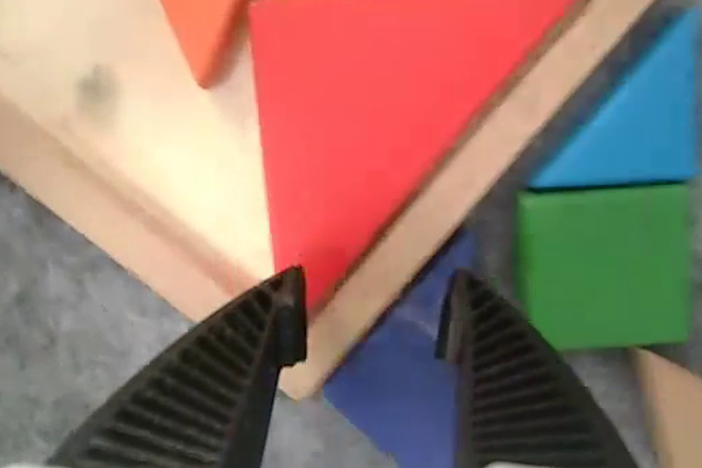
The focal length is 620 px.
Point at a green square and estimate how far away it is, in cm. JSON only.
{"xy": [604, 264], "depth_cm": 13.5}
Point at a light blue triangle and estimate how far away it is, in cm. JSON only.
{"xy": [638, 114], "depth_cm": 13.1}
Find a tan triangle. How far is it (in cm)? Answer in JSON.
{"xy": [699, 442], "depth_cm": 14.2}
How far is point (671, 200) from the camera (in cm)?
13.3
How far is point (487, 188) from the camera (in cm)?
14.2
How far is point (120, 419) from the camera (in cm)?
8.7
